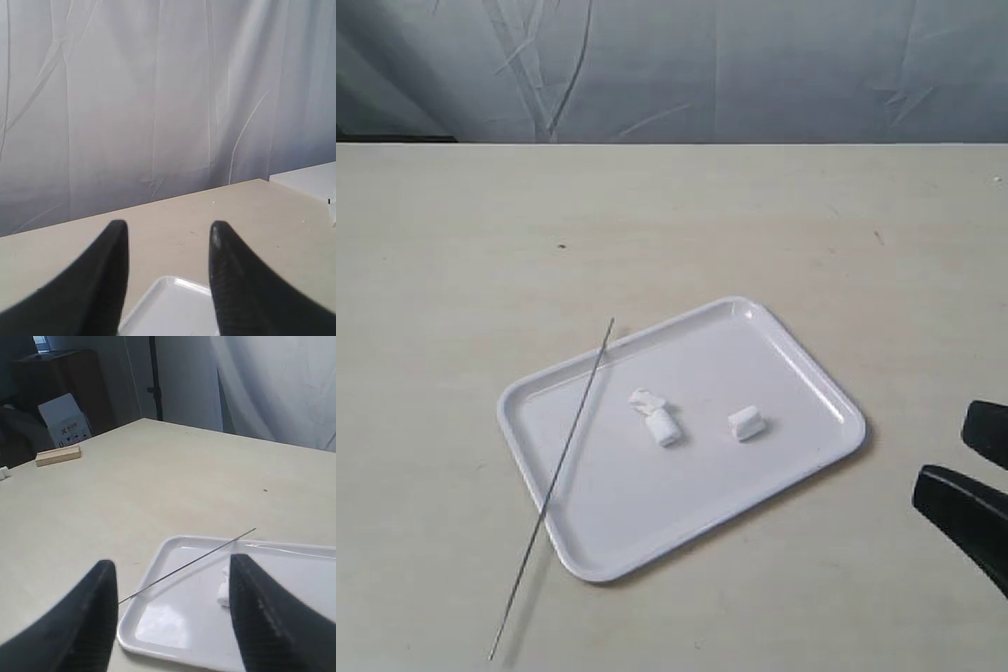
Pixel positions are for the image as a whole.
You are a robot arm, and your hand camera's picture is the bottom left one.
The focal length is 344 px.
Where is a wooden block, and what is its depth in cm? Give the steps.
Location: (59, 454)
Edges: (35, 460), (81, 450)
Span in the image = sqrt((81 - 35)^2 + (460 - 450)^2) = 47 px
Physical span ≈ 12.0 cm
Distance = focal length * physical span / span in the image = 344 * 12.0 / 47 = 87.8 cm
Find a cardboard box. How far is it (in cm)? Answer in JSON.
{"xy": [61, 414], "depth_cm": 176.7}
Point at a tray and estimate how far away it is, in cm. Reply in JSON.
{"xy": [329, 588], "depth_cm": 39.3}
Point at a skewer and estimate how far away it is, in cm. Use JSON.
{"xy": [198, 558], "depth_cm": 47.3}
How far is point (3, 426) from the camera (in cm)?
202.0
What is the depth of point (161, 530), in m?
0.55
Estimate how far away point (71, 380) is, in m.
1.83
